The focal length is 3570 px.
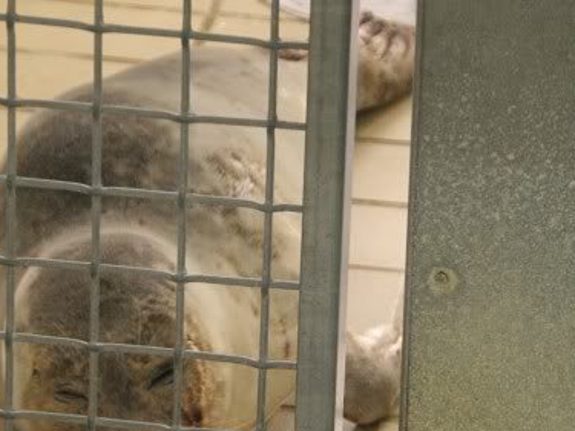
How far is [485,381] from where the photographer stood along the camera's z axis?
4324mm

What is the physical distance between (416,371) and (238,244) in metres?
1.37

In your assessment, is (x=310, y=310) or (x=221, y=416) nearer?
(x=310, y=310)

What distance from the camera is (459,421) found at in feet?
14.3

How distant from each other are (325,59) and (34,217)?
1722mm

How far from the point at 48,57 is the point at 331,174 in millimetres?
4157

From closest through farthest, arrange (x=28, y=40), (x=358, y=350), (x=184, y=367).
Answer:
(x=184, y=367) < (x=358, y=350) < (x=28, y=40)

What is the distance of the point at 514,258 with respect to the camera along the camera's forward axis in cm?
423

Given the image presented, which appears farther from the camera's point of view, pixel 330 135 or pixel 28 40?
pixel 28 40

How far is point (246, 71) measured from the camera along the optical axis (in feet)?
22.3

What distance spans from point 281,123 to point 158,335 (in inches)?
43.4

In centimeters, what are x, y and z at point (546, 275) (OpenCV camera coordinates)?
(31, 7, 423)

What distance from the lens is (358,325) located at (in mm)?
6543

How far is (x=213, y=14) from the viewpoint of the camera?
28.0 ft

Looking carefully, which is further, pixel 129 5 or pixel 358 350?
pixel 129 5

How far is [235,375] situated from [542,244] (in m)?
1.30

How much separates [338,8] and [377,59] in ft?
12.4

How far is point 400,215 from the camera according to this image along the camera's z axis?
23.6ft

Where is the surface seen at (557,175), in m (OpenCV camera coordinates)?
(0.31, -0.05, 4.15)

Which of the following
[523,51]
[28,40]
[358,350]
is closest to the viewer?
[523,51]

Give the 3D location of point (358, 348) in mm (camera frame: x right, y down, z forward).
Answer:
(121, 229, 6125)

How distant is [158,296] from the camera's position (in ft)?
17.1

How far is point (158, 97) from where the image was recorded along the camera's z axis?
624 cm
